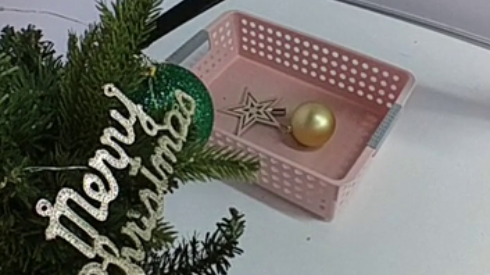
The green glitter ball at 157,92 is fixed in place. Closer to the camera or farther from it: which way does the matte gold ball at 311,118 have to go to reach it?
closer
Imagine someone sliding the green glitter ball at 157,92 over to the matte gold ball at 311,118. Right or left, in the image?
right
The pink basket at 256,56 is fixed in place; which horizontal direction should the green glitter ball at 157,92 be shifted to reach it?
right
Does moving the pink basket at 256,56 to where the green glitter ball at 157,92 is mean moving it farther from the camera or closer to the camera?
closer
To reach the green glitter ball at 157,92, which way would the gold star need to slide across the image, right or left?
left
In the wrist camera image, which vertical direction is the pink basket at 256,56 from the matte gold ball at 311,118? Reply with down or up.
up
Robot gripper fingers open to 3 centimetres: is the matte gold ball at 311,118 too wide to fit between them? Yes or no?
Yes
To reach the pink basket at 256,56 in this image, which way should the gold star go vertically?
up
